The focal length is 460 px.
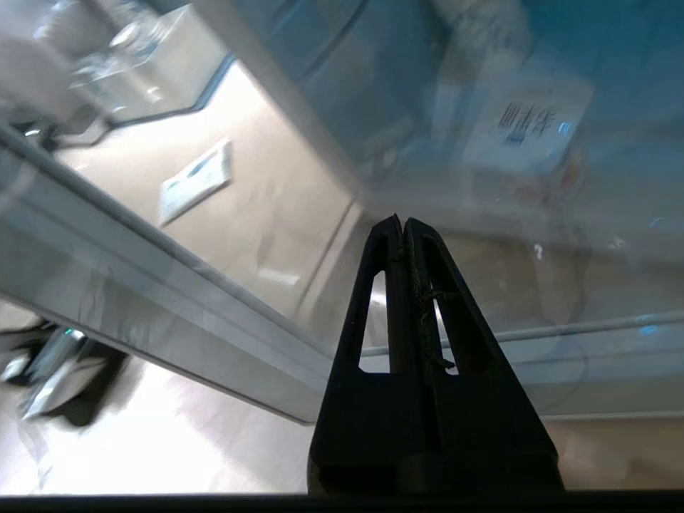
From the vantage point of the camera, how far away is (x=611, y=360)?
10.80 inches

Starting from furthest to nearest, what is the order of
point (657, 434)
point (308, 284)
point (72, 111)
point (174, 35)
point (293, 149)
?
point (72, 111)
point (174, 35)
point (293, 149)
point (308, 284)
point (657, 434)

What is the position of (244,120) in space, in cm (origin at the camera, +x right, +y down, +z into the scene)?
(-14.6, -20.3, 70.7)

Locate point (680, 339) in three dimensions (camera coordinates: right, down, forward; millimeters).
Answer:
(197, 48, 259)

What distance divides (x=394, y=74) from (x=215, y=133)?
441 millimetres

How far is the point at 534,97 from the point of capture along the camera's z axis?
26.2cm

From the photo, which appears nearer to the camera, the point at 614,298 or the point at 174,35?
the point at 614,298

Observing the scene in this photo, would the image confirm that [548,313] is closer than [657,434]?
No

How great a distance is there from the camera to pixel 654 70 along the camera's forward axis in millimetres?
302

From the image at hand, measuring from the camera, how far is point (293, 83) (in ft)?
0.990

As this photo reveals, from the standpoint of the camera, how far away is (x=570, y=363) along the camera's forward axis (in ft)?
0.937

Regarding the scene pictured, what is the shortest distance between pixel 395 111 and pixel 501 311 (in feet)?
0.578

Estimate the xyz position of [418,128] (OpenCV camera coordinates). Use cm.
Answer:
(6.5, -10.8, 39.2)

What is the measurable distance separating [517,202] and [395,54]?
0.149 m

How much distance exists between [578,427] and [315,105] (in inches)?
10.35

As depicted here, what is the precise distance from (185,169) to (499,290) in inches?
21.30

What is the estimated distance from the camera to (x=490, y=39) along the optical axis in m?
0.347

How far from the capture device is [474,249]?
36.4cm

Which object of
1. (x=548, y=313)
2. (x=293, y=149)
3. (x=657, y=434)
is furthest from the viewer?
(x=293, y=149)

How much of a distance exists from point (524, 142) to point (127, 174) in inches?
29.54

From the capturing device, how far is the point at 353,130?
1.141 feet

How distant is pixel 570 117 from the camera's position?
0.809 ft

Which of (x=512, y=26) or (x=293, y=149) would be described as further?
(x=293, y=149)
